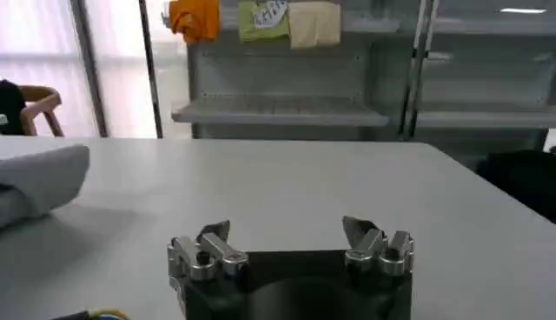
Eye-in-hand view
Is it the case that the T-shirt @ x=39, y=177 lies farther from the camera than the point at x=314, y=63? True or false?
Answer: false
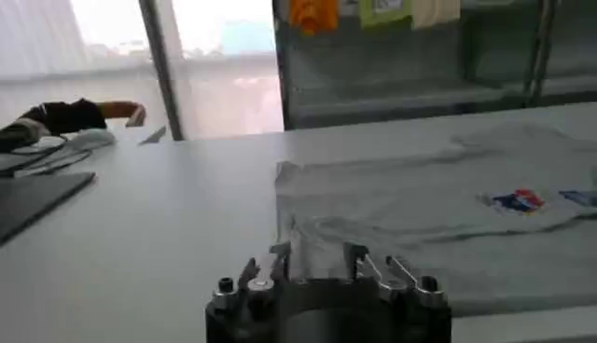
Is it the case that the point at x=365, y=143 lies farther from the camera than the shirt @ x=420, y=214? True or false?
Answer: true
